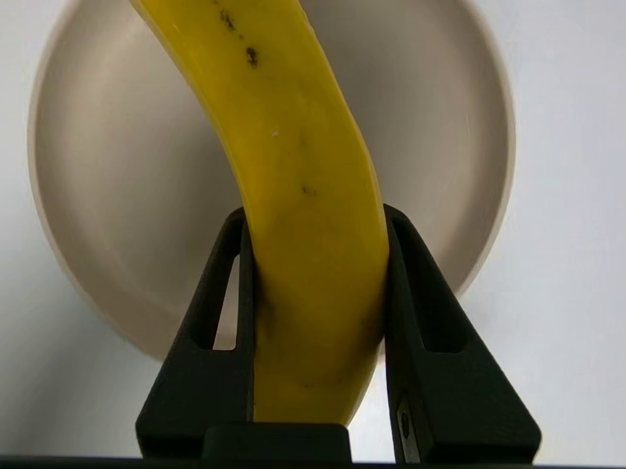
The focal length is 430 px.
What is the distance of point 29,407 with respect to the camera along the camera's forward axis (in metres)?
0.211

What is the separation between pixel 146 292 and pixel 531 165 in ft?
0.682

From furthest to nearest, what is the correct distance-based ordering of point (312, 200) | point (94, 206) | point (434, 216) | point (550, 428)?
point (550, 428) → point (434, 216) → point (94, 206) → point (312, 200)

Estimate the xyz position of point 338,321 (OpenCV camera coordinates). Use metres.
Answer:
(0.006, 0.022, 0.109)

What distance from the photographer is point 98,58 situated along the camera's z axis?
0.190 m

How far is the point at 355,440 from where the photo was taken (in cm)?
22.9

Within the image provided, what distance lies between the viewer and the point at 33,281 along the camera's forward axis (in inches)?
8.18

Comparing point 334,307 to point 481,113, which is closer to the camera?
point 334,307

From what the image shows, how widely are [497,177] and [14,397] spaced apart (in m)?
0.268

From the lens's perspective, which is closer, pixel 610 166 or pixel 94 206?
pixel 94 206

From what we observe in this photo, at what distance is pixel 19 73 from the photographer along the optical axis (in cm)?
20.2

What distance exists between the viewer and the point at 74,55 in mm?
179

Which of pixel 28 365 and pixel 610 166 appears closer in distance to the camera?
pixel 28 365

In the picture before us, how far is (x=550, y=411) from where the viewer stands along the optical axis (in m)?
0.242

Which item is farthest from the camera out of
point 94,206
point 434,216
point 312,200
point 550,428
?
point 550,428

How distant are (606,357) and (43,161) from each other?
0.301m

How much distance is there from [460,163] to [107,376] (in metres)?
0.212

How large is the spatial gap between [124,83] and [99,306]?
4.26 inches

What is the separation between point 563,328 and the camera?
240mm

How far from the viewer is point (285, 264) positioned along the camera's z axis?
10.5 cm

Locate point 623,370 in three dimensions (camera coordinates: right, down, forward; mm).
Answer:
(169, 74, 245)

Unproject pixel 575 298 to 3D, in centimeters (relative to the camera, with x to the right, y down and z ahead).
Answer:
(14.0, 3.4, 24.0)

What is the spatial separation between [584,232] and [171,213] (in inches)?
8.57
